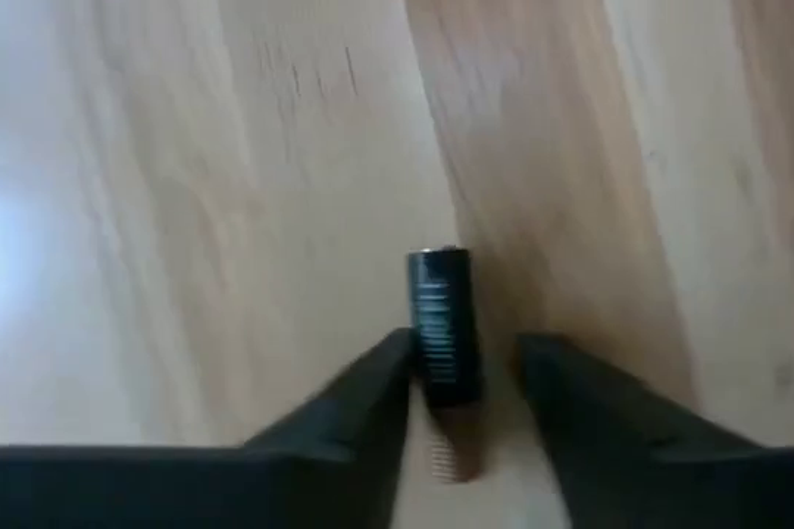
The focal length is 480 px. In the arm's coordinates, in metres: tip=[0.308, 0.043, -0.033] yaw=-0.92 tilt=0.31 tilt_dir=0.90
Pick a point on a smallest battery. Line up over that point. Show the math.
Smallest battery: at (440, 266)
Where the gripper would land: (479, 352)
Error right in the image ≈ -0.007 m
Error up in the image ≈ 0.020 m
Image right, in the arm's axes = (cos(yaw), sin(yaw)) = (cos(-0.92), sin(-0.92)) = (0.606, -0.796)
Image up, in the arm's axes = (-sin(yaw), cos(yaw)) = (0.796, 0.606)
Move = error right × image right + error up × image up = -0.007 × (0.606, -0.796) + 0.020 × (0.796, 0.606) = (0.012, 0.018) m
Target = tip + move = (0.308, 0.043) + (0.012, 0.018) = (0.320, 0.061) m
Length of the move = √(0.012² + 0.018²) = 0.022 m
Lined up already (within 0.02 m)? 0.022 ≥ 0.02, so no
